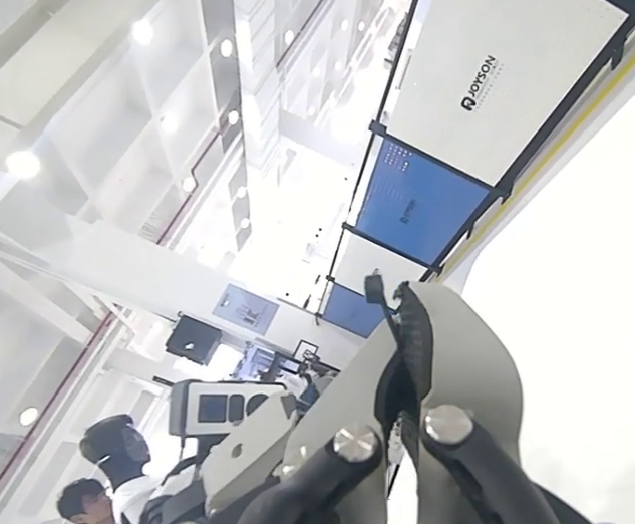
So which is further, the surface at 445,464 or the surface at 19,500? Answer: The surface at 19,500.
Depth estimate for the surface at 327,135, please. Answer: About 6.0 m.
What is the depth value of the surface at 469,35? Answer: About 2.1 m.
